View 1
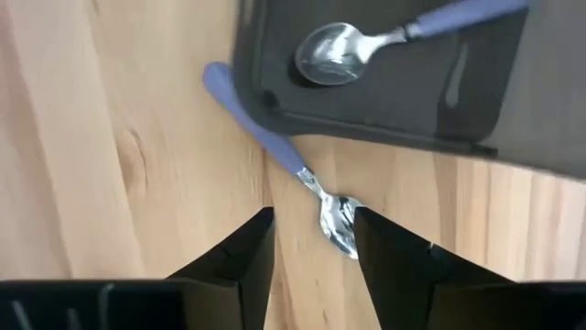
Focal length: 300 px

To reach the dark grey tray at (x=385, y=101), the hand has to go right.
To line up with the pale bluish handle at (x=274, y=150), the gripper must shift left.
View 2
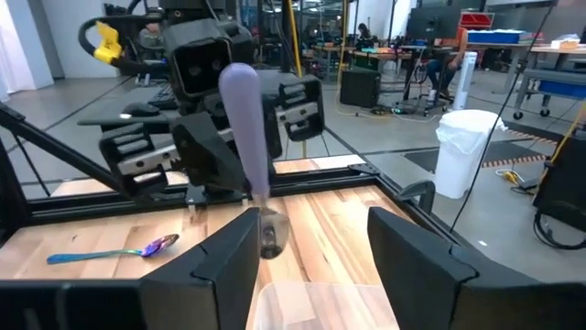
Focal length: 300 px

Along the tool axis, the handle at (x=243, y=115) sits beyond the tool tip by 1.9 inches.
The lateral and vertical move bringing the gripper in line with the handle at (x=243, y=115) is 1.3 inches to the left and 1.1 inches up.
